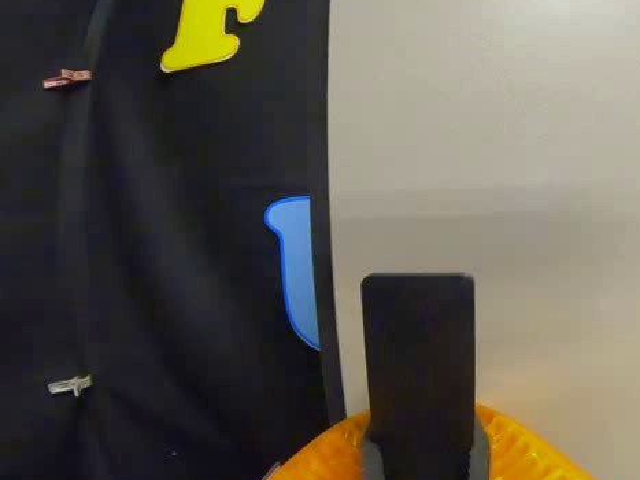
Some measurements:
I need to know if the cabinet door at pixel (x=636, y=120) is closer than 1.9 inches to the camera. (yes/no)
No
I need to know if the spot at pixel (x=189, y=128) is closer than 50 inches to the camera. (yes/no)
Yes
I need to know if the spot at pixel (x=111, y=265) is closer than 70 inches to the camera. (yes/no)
Yes
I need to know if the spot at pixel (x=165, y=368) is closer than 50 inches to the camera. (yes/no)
Yes
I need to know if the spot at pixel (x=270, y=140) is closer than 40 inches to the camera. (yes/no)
Yes
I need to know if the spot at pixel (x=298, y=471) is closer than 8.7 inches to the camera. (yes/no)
Yes
